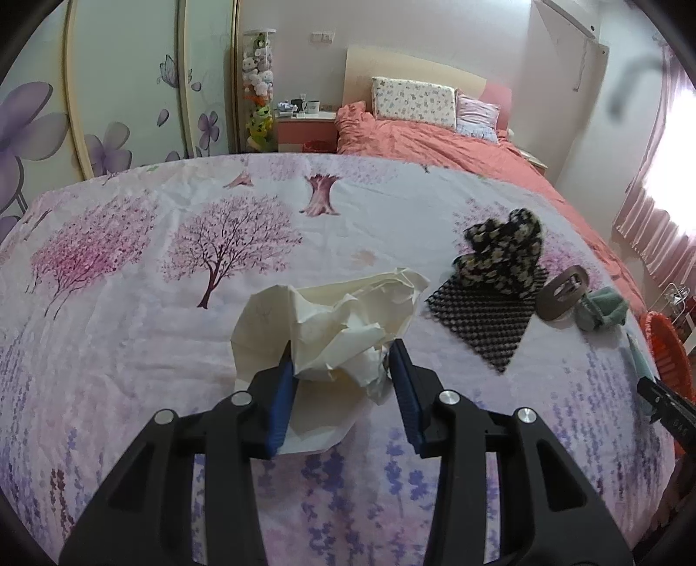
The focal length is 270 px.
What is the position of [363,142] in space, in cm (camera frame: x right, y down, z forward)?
(7.9, -70.3, 118.9)

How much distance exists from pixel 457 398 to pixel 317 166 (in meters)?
0.33

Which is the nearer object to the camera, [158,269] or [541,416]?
[541,416]

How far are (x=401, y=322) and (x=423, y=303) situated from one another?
0.07 meters

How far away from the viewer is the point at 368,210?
0.870 ft

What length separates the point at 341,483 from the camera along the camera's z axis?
0.10 m

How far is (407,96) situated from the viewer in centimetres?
154.8

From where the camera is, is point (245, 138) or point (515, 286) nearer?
point (515, 286)

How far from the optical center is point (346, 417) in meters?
0.11

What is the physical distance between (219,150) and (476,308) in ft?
6.56

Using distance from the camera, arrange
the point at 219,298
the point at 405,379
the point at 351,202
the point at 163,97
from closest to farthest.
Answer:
the point at 405,379 < the point at 219,298 < the point at 351,202 < the point at 163,97

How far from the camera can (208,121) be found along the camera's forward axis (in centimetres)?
131.9

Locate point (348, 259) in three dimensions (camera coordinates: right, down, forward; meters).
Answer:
(0.001, -0.020, 0.211)

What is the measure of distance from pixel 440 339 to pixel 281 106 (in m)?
2.00

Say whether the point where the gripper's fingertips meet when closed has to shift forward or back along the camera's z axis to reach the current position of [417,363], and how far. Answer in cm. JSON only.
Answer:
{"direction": "forward", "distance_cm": 2.4}

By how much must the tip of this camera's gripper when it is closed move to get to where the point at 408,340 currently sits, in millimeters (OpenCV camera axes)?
(39, 1, 35)

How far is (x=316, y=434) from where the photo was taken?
10.4 centimetres

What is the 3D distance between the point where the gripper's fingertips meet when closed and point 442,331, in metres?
0.08

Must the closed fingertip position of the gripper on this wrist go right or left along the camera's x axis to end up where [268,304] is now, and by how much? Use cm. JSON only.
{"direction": "left", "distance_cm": 3.5}

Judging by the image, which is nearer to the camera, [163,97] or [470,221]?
[470,221]

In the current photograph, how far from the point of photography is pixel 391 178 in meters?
0.33

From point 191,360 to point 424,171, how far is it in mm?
375

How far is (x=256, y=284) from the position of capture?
183 millimetres

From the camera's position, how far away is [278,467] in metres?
0.10

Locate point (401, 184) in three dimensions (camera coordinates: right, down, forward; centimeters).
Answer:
(6.9, -12.8, 32.0)

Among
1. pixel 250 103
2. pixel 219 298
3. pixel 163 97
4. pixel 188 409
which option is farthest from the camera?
pixel 250 103

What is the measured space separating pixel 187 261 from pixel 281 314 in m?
0.13
